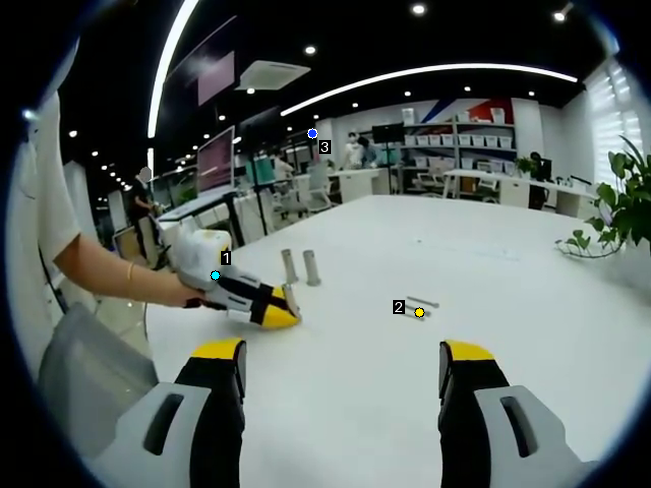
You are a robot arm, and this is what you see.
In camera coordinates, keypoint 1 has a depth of 24.0 cm.
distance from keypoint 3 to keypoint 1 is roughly 719.8 cm
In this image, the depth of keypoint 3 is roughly 632.7 cm.
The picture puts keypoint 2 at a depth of 28.3 cm.
